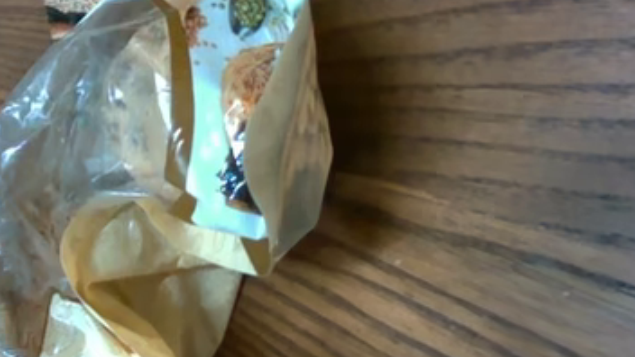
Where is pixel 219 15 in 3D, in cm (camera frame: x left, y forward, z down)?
(1.6, 9.8, -2.7)

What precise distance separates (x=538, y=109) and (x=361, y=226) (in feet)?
0.14

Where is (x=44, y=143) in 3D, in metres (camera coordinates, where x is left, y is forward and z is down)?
(0.056, 0.115, -0.007)

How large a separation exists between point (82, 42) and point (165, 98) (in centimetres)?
2.7

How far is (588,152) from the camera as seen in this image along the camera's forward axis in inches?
3.96

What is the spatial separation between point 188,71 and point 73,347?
0.07m

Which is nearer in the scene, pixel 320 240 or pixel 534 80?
pixel 534 80

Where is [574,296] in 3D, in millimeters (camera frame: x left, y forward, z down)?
(-42, 100, 20)

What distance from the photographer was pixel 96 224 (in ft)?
0.36

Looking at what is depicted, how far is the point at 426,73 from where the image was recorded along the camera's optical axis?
4.80 inches

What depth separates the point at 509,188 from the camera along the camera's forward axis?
10.9cm

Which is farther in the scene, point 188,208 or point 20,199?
point 20,199

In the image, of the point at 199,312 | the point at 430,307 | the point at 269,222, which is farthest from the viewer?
the point at 199,312

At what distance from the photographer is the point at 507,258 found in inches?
4.25

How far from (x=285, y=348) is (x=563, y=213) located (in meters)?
0.07

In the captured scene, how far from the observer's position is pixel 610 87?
0.327ft

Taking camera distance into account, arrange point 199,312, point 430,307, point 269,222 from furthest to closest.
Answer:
point 199,312
point 430,307
point 269,222

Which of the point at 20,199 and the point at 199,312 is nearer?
the point at 20,199

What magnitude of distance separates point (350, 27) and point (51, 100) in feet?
0.22

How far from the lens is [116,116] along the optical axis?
10.4 cm

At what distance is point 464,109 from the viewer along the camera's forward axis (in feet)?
0.38

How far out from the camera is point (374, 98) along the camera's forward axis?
0.13 m
